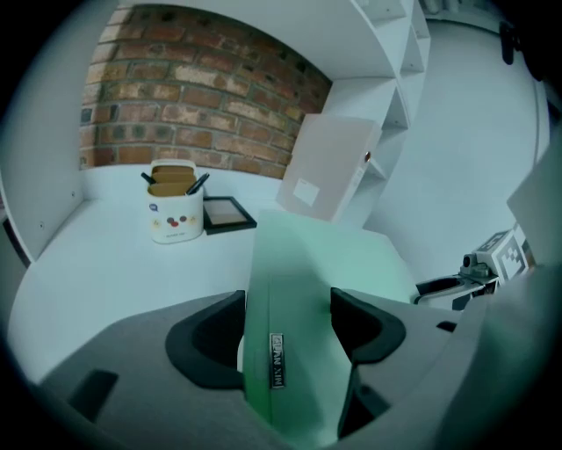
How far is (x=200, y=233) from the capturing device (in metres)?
0.222

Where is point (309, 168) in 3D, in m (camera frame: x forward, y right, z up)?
(0.366, 0.071, 0.168)

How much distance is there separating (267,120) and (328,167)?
0.910 feet

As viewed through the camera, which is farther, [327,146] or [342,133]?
[327,146]

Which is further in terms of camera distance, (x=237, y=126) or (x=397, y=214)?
(x=397, y=214)

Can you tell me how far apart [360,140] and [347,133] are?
42 mm

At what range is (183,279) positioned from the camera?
0.148 meters

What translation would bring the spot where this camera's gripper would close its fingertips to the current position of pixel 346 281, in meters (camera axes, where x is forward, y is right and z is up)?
(0.001, 0.049, 0.002)

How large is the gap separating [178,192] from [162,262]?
11.5 centimetres

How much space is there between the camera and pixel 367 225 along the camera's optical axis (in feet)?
2.779

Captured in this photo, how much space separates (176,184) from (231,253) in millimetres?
152

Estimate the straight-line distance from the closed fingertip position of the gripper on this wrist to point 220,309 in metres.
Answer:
0.069

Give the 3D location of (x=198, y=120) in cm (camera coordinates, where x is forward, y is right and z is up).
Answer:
(27.9, -24.8, 29.9)

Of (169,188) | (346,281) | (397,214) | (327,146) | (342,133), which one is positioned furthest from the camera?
(397,214)

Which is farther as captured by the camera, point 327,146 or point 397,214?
point 397,214

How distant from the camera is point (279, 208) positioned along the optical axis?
1.477ft

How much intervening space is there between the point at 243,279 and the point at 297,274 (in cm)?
11.4

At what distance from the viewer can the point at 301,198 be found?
0.399 m

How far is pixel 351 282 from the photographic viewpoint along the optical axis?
11.2cm

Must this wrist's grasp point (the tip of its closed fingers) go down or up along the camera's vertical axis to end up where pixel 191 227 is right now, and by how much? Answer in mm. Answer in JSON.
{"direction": "up", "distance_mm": 51}

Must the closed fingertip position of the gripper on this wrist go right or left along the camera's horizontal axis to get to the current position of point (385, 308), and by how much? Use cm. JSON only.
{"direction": "right", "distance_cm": 4.1}

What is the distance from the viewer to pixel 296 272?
0.106 meters

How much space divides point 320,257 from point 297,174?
1.132 feet

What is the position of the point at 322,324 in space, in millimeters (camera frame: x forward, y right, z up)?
(84, 28, -74)

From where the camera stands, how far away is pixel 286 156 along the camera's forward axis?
50.8cm

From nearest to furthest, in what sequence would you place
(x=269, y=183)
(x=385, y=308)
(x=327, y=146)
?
(x=385, y=308), (x=327, y=146), (x=269, y=183)

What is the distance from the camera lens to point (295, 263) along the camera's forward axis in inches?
4.37
